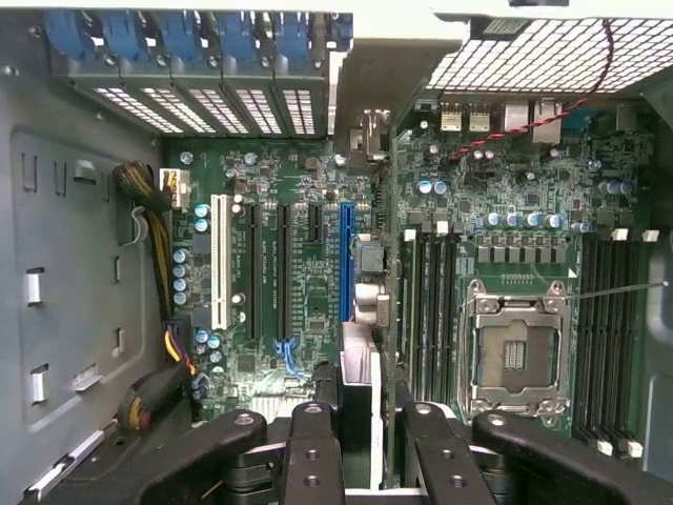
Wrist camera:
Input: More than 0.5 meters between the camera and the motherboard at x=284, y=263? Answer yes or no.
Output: No.
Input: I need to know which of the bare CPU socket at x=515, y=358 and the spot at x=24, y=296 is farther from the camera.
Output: The bare CPU socket at x=515, y=358 is the more distant one.
